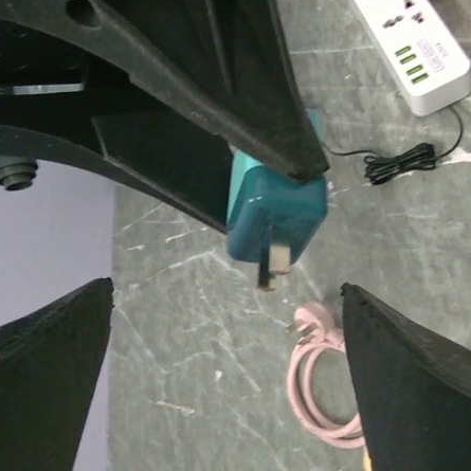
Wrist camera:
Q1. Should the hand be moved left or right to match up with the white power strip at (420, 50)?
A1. Right.

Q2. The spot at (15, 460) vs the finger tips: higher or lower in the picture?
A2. Lower.

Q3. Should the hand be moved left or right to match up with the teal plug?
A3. Right.

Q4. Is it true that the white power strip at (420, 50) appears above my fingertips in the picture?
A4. Yes.

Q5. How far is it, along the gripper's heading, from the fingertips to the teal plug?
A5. 0.009 metres.

